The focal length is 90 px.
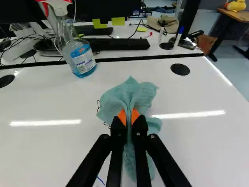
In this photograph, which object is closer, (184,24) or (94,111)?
(94,111)

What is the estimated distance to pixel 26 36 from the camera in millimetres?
498

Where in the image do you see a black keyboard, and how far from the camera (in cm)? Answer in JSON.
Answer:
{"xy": [119, 44], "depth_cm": 52.9}

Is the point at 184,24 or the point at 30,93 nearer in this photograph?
the point at 30,93

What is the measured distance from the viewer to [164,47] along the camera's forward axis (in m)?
0.56

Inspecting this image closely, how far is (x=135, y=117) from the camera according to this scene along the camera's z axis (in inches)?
5.46

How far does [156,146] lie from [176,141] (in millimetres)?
195

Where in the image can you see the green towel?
[146,95]

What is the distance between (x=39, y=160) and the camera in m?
0.23

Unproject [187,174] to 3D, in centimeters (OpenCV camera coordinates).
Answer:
(14.4, 18.5, 21.6)

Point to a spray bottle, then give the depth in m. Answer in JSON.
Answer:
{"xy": [80, 52], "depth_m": 0.346}

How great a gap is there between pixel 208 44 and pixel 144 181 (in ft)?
8.14

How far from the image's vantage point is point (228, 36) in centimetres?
192.8

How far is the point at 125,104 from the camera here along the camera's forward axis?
15.2 centimetres

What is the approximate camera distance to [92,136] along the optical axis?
0.27m

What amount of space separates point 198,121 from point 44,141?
0.47m

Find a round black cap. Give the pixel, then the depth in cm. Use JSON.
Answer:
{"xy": [180, 69], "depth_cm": 44.5}

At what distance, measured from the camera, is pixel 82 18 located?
0.46m

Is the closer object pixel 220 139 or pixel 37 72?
pixel 220 139

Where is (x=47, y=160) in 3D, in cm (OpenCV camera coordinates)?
(-20.6, 16.1, 23.0)

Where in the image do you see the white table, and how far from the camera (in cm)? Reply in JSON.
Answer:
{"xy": [202, 89], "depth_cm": 37.1}

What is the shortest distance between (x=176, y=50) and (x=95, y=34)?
1.825ft
